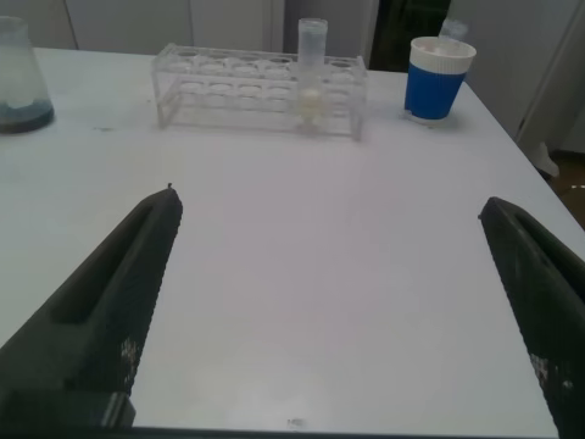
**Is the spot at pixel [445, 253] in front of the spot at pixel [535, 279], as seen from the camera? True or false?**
false

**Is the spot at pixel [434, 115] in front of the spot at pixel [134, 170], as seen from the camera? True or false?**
false

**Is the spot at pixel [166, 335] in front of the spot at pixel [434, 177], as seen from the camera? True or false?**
true

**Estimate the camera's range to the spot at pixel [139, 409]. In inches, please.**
8.7 in

